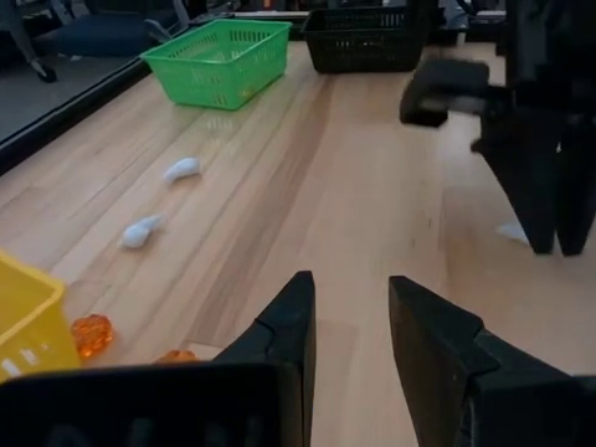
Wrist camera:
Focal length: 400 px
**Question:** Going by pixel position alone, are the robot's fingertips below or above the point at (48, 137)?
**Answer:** In the photo, the robot's fingertips are below the point at (48, 137).

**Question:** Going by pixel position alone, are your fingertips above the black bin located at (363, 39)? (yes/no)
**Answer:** No.

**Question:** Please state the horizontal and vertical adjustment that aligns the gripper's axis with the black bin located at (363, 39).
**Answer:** It's 2.0 cm right and 10.3 cm up.

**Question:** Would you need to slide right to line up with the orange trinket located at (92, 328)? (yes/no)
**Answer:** no

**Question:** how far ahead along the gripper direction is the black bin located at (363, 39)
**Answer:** Approx. 42.2 cm.

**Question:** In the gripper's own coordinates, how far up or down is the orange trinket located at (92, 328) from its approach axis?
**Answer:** Estimate: 6.9 cm down.

